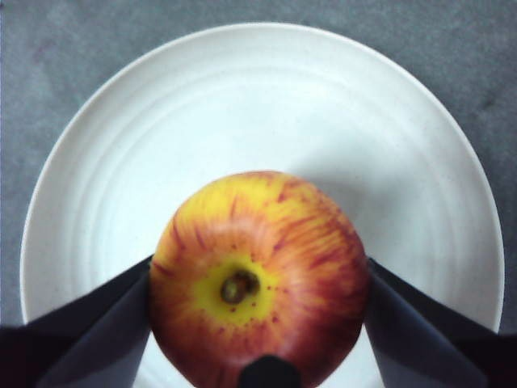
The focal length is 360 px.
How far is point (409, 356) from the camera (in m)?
0.096
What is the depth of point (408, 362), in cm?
9.6
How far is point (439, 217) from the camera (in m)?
0.152
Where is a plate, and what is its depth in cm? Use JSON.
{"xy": [299, 100], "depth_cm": 17.2}
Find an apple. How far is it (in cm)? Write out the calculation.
Location: (259, 266)
Endpoints: (149, 279), (369, 279)
Apparent size = 369 - 149 = 220 px
Actual size ≈ 6.4 cm
Distance = focal length · actual size / apparent size = 360 · 6.4 / 220 = 10.5 cm
